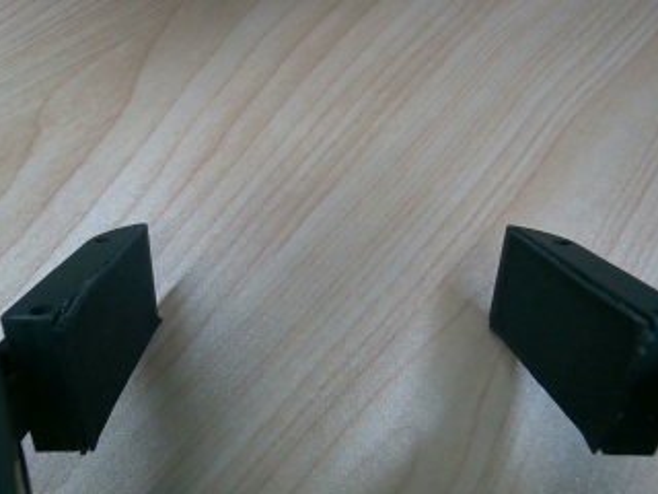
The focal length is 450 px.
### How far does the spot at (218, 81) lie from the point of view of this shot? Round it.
It's about 13 cm away.

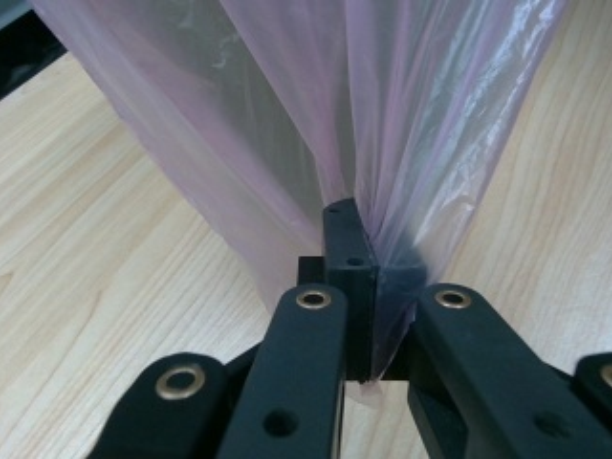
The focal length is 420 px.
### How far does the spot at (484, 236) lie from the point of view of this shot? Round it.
It's about 18 cm away.

